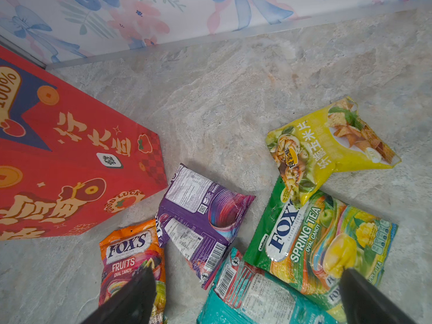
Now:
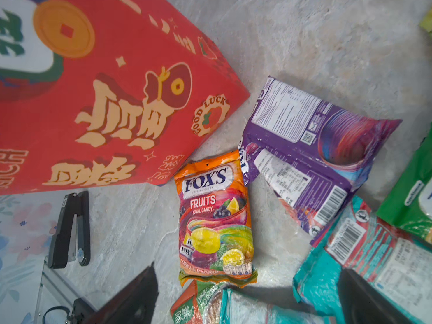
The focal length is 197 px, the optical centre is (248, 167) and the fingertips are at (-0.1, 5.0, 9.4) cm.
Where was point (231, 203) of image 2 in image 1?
[147, 263]
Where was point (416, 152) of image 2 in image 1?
[262, 216]
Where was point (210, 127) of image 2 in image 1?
[124, 207]
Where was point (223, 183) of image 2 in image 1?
[143, 246]
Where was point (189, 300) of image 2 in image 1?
out of view
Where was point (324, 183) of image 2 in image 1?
[210, 241]
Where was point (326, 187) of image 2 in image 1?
[211, 244]
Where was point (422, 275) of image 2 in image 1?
[266, 296]
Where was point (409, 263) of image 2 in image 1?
[259, 290]
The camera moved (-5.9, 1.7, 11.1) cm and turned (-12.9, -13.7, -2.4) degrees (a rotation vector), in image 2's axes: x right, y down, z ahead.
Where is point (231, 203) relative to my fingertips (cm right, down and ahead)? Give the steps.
In image 1: (147, 263)
Lens distortion: small
With the camera's turn undone = (147, 263) rotated by (12.9, 13.7, 2.4) degrees = (204, 205)
Shift in x = 204 - 231 = -27 px
Pixels from centre = 204 - 248 = -44 px
Depth = (focal length × move right - pixels from centre × move ahead) / shift = (197 × (-5.9) - (-44) × 11.1) / (-27) = (-1162.3 - (-488.4)) / (-27) = -673.9 / (-27) = 25.0 cm
Right of the camera ≈ -2.2 cm
Down from the camera ≈ 4.3 cm
Offset = (right, down, depth) - fingertips = (-2.2, 4.3, 25.0) - (-0.1, 5.0, 9.4) = (-2.1, -0.7, 15.6) cm
Would closing now pinch that exact spot? no
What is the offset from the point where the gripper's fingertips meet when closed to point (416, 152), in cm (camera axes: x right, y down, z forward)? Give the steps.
In image 1: (262, 216)
Lens distortion: small
With the camera's turn undone = (262, 216) rotated by (12.9, 13.7, 2.4) degrees = (309, 173)
Shift in x = 309 - 416 = -107 px
Pixels from centre = 309 - 248 = 61 px
Depth = (focal length × move right - pixels from centre × move ahead) / shift = (197 × (-5.9) - 61 × 11.1) / (-107) = (-1162.3 - 677.1) / (-107) = -1839.4 / (-107) = 17.2 cm
Right of the camera ≈ 14.8 cm
Down from the camera ≈ -1.2 cm
Offset = (right, down, depth) - fingertips = (14.8, -1.2, 17.2) - (-0.1, 5.0, 9.4) = (14.9, -6.2, 7.8) cm
Would closing now pinch that exact spot? no
